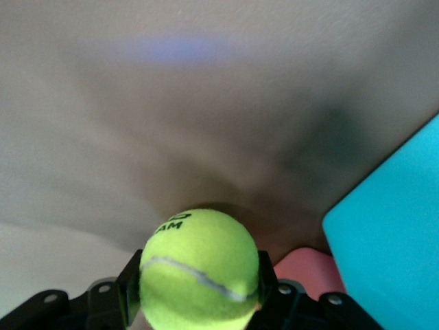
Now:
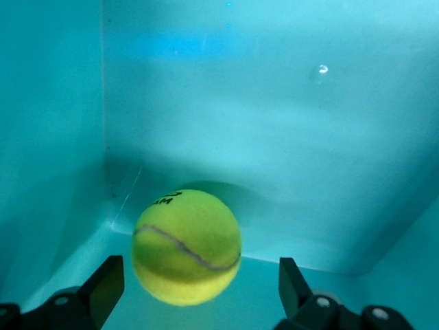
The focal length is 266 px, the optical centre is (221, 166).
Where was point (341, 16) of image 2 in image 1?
out of view
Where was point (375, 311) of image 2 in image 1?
on the gripper
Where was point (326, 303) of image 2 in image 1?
on the gripper
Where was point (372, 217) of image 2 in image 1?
out of view
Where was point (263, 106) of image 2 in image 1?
out of view
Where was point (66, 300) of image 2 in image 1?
on the gripper
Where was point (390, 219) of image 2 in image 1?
out of view
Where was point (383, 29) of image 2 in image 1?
out of view
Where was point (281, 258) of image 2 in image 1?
on the gripper
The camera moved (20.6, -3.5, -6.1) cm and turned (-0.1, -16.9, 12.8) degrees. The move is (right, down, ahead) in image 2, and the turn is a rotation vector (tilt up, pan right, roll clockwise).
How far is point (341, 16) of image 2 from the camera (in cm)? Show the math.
In image 1: out of view, so can't triangulate
Depth ~ 12.2 cm
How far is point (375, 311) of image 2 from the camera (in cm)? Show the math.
In image 1: it moves with the camera, so can't triangulate
Depth ~ 9.7 cm
